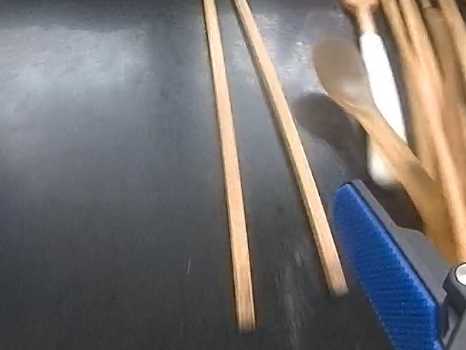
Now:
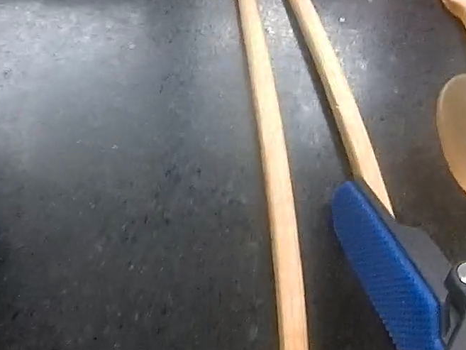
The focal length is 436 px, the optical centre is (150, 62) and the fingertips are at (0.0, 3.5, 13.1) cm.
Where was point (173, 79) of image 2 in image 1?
[158, 94]
